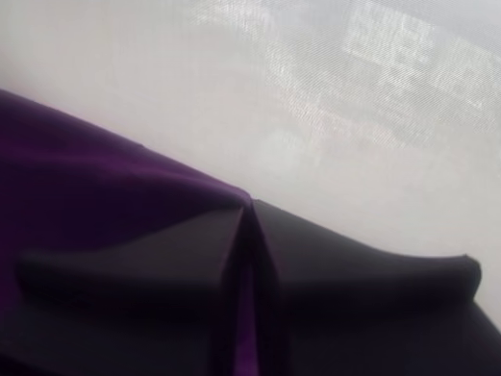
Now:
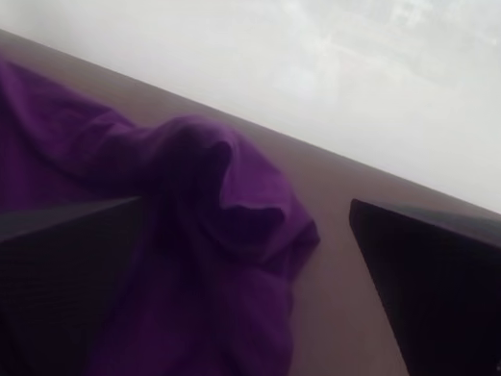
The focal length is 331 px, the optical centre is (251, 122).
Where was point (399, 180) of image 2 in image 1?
hidden
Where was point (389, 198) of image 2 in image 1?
hidden
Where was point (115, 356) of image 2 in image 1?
out of view
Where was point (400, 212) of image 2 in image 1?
on the gripper
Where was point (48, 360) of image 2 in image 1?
on the gripper
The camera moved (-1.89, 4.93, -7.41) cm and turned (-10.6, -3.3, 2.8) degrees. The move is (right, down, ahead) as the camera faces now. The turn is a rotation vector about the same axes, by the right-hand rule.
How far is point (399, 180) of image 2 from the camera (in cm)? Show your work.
In image 1: hidden, so can't triangulate
Estimated depth ≈ 27.7 cm
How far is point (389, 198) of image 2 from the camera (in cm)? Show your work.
In image 1: hidden, so can't triangulate
Estimated depth ≈ 26.6 cm
